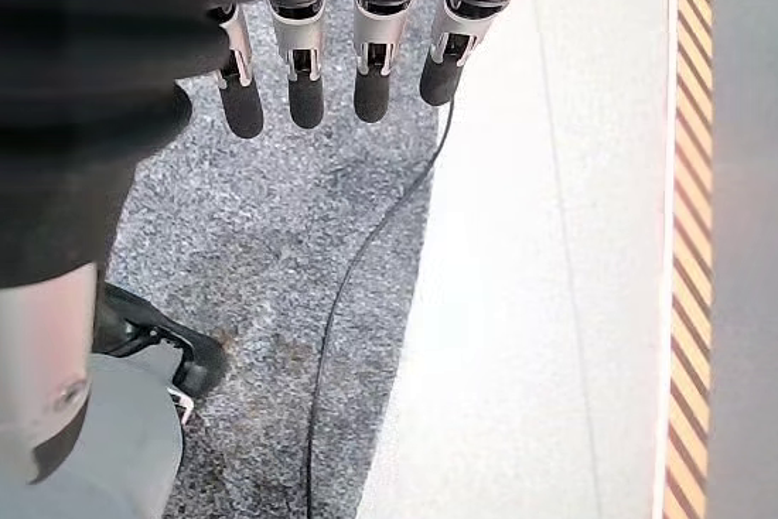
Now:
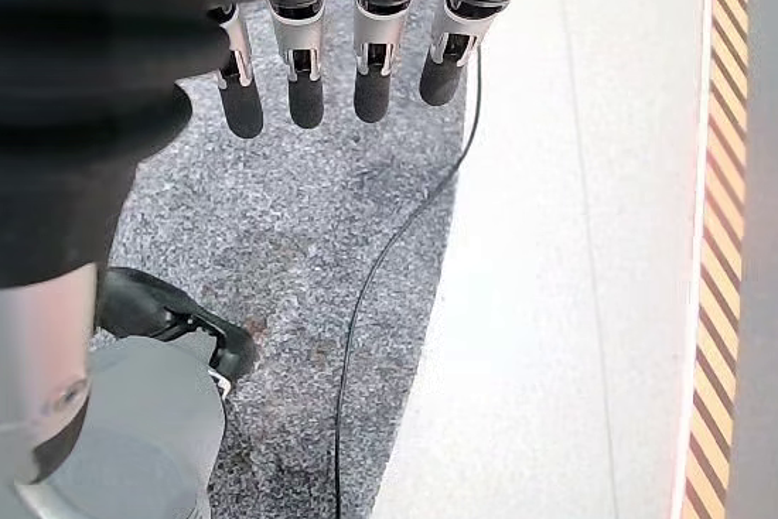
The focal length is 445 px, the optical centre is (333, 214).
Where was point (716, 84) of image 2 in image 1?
[682, 77]
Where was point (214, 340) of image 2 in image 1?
[179, 352]
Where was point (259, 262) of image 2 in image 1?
[229, 266]
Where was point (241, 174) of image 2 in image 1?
[207, 174]
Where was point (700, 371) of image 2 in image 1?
[676, 359]
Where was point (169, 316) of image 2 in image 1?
[129, 328]
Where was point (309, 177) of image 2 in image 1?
[279, 175]
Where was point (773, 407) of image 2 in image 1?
[746, 394]
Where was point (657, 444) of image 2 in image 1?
[636, 436]
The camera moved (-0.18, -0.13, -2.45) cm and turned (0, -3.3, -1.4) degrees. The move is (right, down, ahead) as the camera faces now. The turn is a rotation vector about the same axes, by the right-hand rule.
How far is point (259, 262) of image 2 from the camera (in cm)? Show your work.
Same point in image 1: (229, 266)
Lens distortion: small
Corrected for the turn = (229, 266) rotated by (0, 3.3, 1.4) degrees = (254, 263)
Parallax in x = 254 - 259 = -5 px, too small to triangulate
Depth ≈ 54.4 cm
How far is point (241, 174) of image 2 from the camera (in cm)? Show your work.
Same point in image 1: (207, 174)
Lens distortion: small
Corrected for the turn = (207, 174) rotated by (0, 3.3, 1.4) degrees = (235, 172)
Parallax in x = 235 - 241 = -6 px, too small to triangulate
Depth ≈ 55.5 cm
